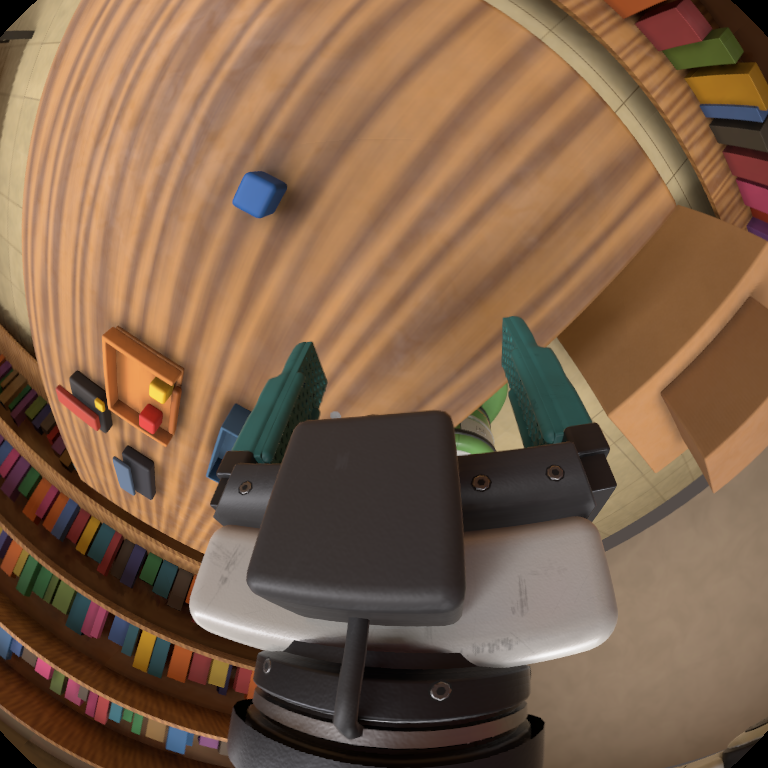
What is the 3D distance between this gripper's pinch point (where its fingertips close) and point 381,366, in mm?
231

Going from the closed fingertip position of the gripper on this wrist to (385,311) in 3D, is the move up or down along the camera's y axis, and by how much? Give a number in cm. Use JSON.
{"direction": "up", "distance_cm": 6.4}

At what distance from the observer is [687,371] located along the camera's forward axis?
0.62 meters

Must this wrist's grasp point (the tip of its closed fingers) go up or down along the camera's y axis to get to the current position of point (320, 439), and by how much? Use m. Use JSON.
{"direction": "down", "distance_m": 0.027}

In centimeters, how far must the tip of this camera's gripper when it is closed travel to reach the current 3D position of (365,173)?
20.7

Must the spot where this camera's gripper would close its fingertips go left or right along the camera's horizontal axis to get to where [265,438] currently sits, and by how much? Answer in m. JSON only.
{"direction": "left", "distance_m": 0.055}

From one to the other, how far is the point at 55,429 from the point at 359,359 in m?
2.88

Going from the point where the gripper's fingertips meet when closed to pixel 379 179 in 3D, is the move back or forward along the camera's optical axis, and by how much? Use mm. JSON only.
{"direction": "forward", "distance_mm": 96}

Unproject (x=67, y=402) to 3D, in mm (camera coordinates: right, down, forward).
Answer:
(-689, 40, 427)

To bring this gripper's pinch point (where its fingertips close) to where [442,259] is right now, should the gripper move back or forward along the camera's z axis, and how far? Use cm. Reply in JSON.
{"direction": "forward", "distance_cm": 14.2}

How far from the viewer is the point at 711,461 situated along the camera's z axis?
485 mm

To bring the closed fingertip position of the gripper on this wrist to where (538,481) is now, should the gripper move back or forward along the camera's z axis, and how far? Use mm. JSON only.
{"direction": "back", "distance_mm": 95}

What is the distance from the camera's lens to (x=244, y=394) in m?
0.44

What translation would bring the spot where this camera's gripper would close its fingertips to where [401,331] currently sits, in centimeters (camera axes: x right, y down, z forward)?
(0.8, -4.4, 19.8)

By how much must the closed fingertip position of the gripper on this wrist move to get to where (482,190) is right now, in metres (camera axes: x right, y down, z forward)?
(0.082, -0.169, 0.093)

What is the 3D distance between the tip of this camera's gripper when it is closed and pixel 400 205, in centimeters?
19.1

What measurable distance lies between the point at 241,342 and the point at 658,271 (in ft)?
4.19

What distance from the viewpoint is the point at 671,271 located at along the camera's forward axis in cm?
70.1

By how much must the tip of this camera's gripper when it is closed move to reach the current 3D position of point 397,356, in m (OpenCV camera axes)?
(0.004, -0.017, 0.220)

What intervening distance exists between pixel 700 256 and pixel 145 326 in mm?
1473
